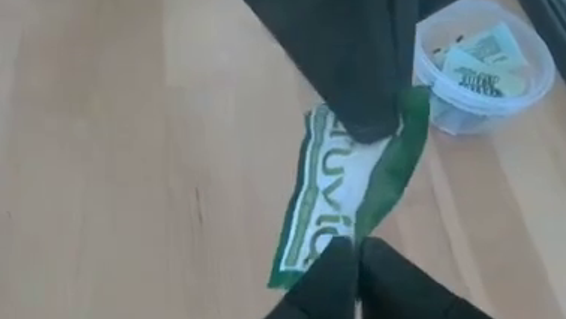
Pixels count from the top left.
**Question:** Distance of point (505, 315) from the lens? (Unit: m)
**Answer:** 0.278 m

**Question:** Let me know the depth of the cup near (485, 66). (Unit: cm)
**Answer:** 34.1 cm

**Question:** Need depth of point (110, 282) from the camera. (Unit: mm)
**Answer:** 256 mm

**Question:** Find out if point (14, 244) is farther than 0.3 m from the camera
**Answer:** no

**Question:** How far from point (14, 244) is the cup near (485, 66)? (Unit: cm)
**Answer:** 31.6 cm

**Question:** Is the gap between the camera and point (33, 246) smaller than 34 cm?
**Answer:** yes

